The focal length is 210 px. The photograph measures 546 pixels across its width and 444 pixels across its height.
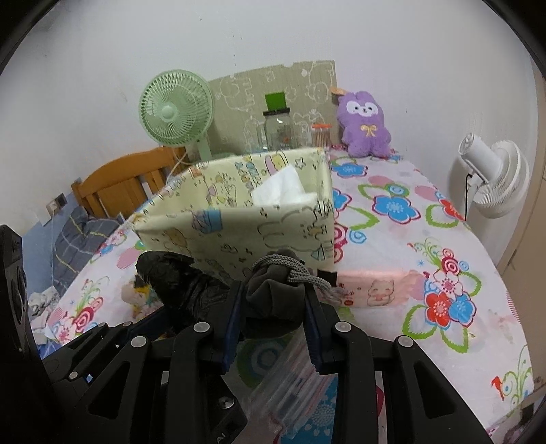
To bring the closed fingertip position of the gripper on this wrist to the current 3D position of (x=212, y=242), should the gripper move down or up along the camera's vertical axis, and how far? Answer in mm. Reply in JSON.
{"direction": "up", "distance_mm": 29}

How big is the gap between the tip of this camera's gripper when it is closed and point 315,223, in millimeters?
55

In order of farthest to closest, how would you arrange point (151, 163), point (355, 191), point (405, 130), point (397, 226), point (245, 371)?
point (151, 163) > point (405, 130) > point (355, 191) > point (397, 226) > point (245, 371)

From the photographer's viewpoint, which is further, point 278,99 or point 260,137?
point 260,137

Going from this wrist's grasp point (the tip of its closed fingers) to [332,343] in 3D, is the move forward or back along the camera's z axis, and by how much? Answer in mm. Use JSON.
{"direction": "back", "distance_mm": 58}

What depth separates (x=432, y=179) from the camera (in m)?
0.596

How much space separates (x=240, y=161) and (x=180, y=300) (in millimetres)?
210

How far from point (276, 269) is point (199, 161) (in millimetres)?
628

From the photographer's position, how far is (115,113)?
0.618m

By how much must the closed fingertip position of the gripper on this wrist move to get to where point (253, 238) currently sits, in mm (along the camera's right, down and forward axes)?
(-15, -33, 35)

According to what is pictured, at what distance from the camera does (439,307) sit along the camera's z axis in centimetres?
14.7

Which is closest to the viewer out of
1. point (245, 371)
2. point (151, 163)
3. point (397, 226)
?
point (245, 371)

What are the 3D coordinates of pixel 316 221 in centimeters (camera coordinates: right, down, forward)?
(3.1, -0.9, 14.3)

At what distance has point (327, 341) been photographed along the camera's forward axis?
2.81 inches

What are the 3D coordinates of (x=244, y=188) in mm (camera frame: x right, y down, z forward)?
(-39, -67, 300)

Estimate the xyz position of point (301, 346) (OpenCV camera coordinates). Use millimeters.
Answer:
(26, 94, 158)

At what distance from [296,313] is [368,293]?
94mm

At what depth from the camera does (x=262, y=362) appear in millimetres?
151

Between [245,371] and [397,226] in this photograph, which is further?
[397,226]

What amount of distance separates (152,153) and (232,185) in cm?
62.0

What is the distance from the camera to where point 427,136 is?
1.685ft

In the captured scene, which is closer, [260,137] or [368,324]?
[368,324]

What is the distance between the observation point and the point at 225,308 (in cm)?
9.1

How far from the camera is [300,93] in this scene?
0.537m

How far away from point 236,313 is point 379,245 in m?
0.204

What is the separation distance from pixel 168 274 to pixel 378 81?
2.343 ft

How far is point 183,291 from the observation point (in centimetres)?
13.9
